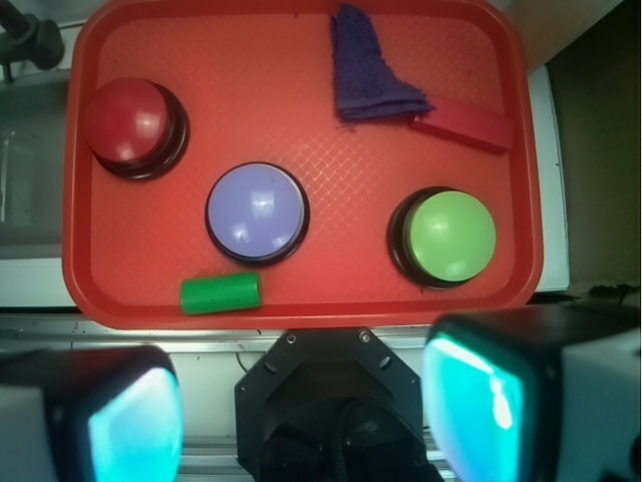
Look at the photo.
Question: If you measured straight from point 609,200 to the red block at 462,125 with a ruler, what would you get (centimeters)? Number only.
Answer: 13.5

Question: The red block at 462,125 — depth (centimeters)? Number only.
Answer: 27.9

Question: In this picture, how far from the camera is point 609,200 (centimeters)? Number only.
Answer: 24.8

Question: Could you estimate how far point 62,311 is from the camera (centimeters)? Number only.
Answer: 27.5

